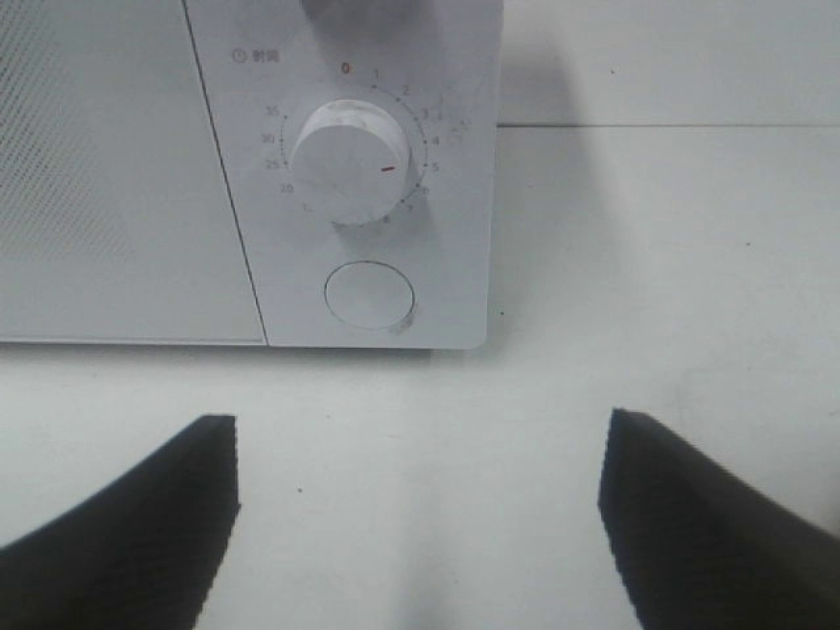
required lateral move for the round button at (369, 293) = left
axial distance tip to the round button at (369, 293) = 5.4 inches
